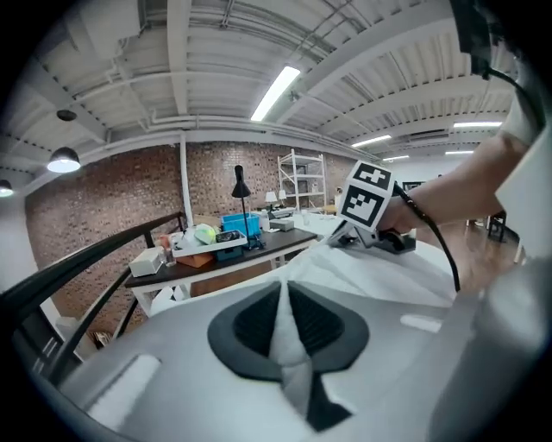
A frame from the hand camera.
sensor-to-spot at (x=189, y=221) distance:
220 centimetres
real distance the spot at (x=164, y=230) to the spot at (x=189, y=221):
59 centimetres
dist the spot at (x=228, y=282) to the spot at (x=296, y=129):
337 centimetres
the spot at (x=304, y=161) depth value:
303 centimetres
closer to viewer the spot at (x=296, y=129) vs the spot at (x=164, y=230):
The spot at (x=164, y=230)
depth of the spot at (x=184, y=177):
208 centimetres
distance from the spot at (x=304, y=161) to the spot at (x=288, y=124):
118 centimetres
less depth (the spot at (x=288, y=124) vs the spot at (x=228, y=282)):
The spot at (x=228, y=282)
